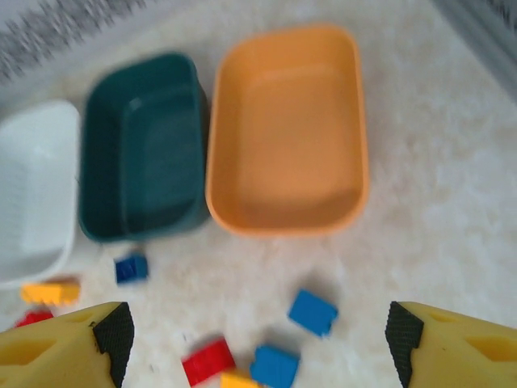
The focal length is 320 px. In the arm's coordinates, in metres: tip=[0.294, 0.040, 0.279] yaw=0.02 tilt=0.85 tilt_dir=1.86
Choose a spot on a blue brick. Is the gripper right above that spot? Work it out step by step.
Blue brick: pixel (315, 314)
Going straight down, the gripper lands at: (330, 316)
Offset right in the image ≈ -0.015 m
Offset up in the image ≈ 0.002 m
Image right, in the arm's axes = (cos(yaw), sin(yaw)) = (cos(0.02), sin(0.02)) = (1.000, 0.020)
Image up, in the arm's axes = (-sin(yaw), cos(yaw)) = (-0.020, 1.000)
Move = offset right × image right + offset up × image up = -0.015 × (1.000, 0.020) + 0.002 × (-0.020, 1.000) = (-0.015, 0.002) m
Target = tip + move = (0.294, 0.040) + (-0.015, 0.002) = (0.279, 0.042) m
Length of the move = √((-0.015)² + 0.002²) = 0.015 m
Lined up (within 0.02 m)? 0.015 < 0.02, so yes
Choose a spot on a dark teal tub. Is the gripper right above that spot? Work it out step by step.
Dark teal tub: pixel (146, 128)
Going straight down, the gripper lands at: (330, 316)
Offset right in the image ≈ -0.244 m
Offset up in the image ≈ 0.261 m
Image right, in the arm's axes = (cos(yaw), sin(yaw)) = (cos(0.02), sin(0.02)) = (1.000, 0.020)
Image up, in the arm's axes = (-sin(yaw), cos(yaw)) = (-0.020, 1.000)
Move = offset right × image right + offset up × image up = -0.244 × (1.000, 0.020) + 0.261 × (-0.020, 1.000) = (-0.249, 0.256) m
Target = tip + move = (0.294, 0.040) + (-0.249, 0.256) = (0.045, 0.296) m
Length of the move = √((-0.249)² + 0.256²) = 0.357 m
Lined up (within 0.02 m)? 0.357 ≥ 0.02, so no
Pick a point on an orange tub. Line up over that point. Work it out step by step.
Orange tub: pixel (287, 170)
Going straight down, the gripper lands at: (330, 316)
Offset right in the image ≈ -0.039 m
Offset up in the image ≈ 0.168 m
Image right, in the arm's axes = (cos(yaw), sin(yaw)) = (cos(0.02), sin(0.02)) = (1.000, 0.020)
Image up, in the arm's axes = (-sin(yaw), cos(yaw)) = (-0.020, 1.000)
Move = offset right × image right + offset up × image up = -0.039 × (1.000, 0.020) + 0.168 × (-0.020, 1.000) = (-0.042, 0.167) m
Target = tip + move = (0.294, 0.040) + (-0.042, 0.167) = (0.252, 0.207) m
Length of the move = √((-0.042)² + 0.167²) = 0.172 m
Lined up already (within 0.02 m)? 0.172 ≥ 0.02, so no
